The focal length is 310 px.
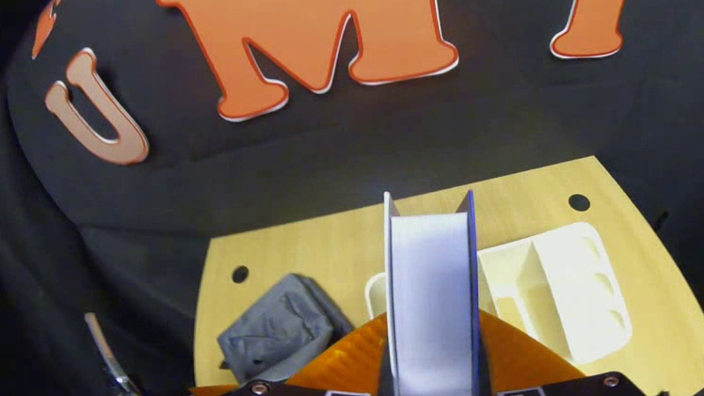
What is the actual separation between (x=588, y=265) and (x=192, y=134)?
65.0 centimetres

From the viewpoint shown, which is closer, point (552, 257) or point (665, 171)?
point (552, 257)

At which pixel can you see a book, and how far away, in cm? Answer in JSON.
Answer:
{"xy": [432, 336], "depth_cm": 10.7}

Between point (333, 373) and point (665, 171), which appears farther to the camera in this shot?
point (665, 171)

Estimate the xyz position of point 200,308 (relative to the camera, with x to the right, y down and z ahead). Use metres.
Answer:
(-0.445, 0.337, 0.716)

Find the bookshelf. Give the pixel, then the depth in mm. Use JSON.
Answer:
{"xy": [574, 289], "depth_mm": 314}

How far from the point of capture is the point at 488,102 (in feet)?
1.409

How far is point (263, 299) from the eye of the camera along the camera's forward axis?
576 mm

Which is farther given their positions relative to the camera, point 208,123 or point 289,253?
point 289,253

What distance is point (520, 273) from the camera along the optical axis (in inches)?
17.03

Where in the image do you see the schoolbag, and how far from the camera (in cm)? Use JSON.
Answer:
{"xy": [281, 331], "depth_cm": 50.2}

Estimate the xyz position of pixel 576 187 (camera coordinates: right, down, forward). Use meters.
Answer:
(0.528, -0.027, 0.575)

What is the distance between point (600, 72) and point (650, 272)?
48.0cm

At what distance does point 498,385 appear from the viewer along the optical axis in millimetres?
68

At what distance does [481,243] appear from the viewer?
569 millimetres

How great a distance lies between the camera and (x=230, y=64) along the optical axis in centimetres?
33.8

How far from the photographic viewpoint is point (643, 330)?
309mm

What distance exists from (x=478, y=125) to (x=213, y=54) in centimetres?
44.6

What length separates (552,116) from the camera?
0.459 meters

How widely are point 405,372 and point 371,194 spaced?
56.8cm
